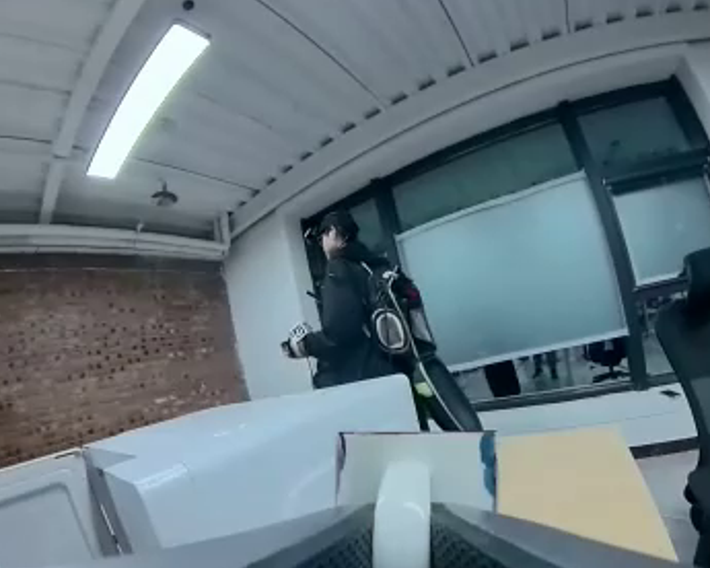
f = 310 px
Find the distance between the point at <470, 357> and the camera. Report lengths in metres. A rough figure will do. 2.44 m
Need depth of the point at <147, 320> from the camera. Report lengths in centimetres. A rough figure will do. 289 cm
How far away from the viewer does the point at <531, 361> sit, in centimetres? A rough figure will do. 220 cm
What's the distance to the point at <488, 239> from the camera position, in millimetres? 2445 mm
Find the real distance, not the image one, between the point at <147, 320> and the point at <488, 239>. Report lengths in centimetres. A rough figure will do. 325 cm
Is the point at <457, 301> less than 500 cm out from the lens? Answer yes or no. yes
